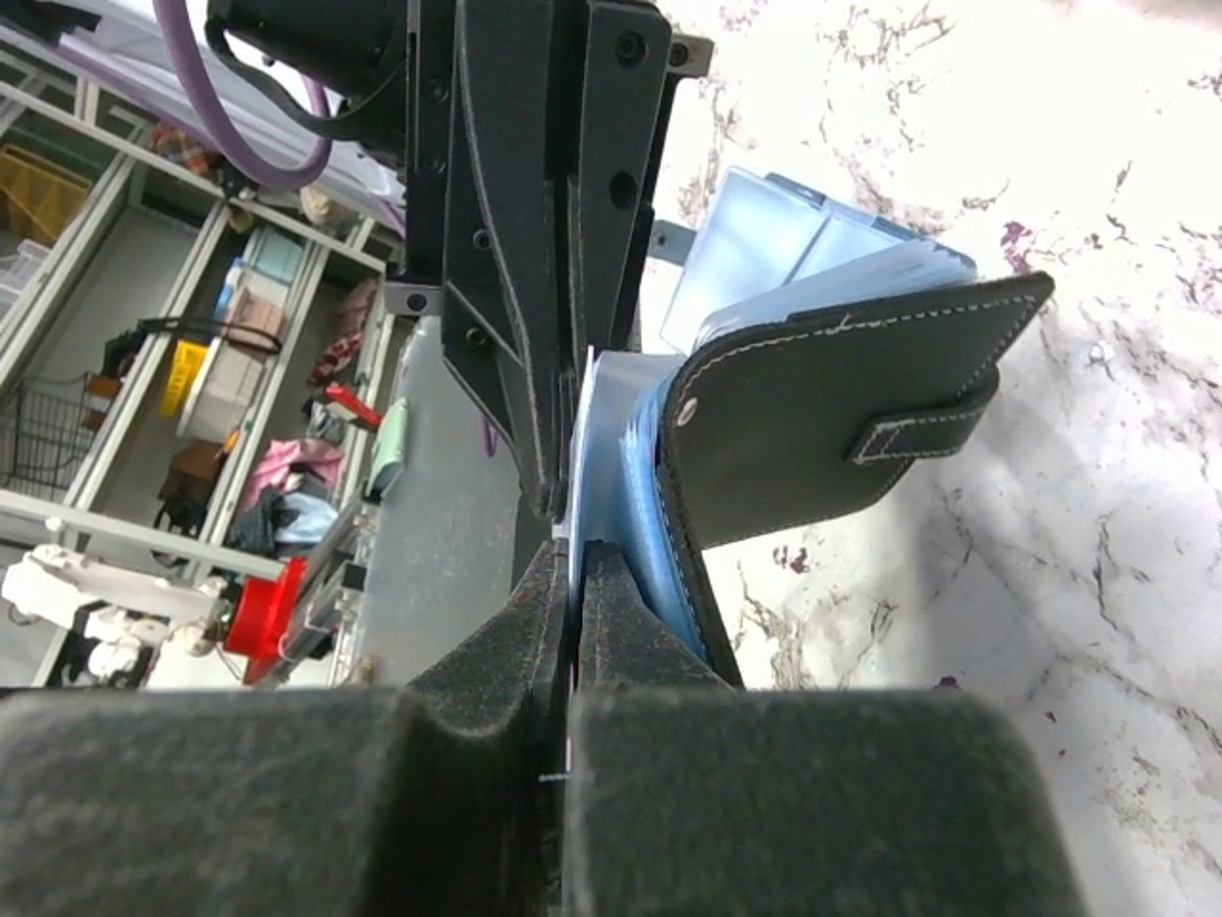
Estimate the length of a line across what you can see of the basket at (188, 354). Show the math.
Physical size ≈ 23.4 cm
Edges: (173, 416), (193, 342)
Apparent size = √((193 - 173)² + (416 - 342)²) = 77 px
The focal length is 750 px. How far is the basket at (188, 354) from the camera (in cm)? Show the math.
Distance = focal length · physical size / apparent size = 750 · 23.4 / 77 = 227.9 cm
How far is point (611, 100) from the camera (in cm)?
18.0
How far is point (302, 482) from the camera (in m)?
2.207
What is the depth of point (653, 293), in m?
0.474
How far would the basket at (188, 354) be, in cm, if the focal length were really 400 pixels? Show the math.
Distance = focal length · physical size / apparent size = 400 · 23.4 / 77 = 121.6 cm
